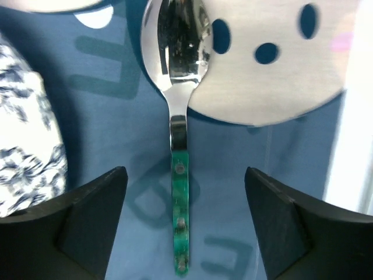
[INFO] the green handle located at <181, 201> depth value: 0.169 meters.
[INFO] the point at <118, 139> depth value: 0.156 meters.
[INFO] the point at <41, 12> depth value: 0.129 meters.
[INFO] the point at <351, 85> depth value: 0.158 meters.
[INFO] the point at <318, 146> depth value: 0.170 meters.
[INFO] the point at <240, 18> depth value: 0.139 meters.
